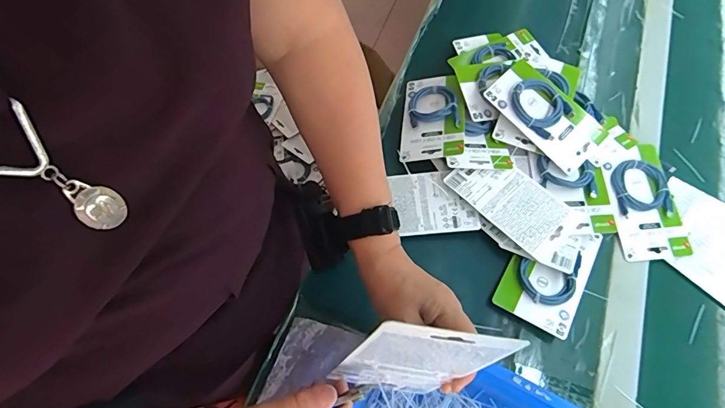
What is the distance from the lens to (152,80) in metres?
0.178

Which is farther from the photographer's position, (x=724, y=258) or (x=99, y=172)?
(x=724, y=258)

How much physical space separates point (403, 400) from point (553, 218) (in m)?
0.316

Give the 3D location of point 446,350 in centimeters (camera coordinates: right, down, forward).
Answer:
(5.8, 9.9, 28.1)

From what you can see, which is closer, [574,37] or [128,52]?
[128,52]

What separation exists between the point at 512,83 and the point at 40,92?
0.605 metres

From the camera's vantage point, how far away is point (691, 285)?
56.8 cm

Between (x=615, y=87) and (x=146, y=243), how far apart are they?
2.596 feet

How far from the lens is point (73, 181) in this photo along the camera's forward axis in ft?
0.591

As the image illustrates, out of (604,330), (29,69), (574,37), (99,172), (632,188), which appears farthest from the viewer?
(574,37)

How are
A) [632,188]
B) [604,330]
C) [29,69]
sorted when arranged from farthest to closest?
1. [632,188]
2. [604,330]
3. [29,69]

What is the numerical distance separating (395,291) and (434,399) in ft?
0.718

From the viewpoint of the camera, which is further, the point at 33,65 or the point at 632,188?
the point at 632,188

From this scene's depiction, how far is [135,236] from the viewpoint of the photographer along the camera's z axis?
0.681ft

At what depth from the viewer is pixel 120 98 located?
176mm

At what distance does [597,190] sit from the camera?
1.924ft

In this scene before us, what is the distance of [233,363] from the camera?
1.429ft

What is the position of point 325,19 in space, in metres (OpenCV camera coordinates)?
(-0.029, -0.147, 0.332)

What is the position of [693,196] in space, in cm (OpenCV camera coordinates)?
(51.6, -1.1, 63.3)

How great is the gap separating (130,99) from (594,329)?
589mm

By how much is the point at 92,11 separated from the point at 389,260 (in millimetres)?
269

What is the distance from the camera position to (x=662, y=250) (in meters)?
0.582

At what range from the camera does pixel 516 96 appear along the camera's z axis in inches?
24.53
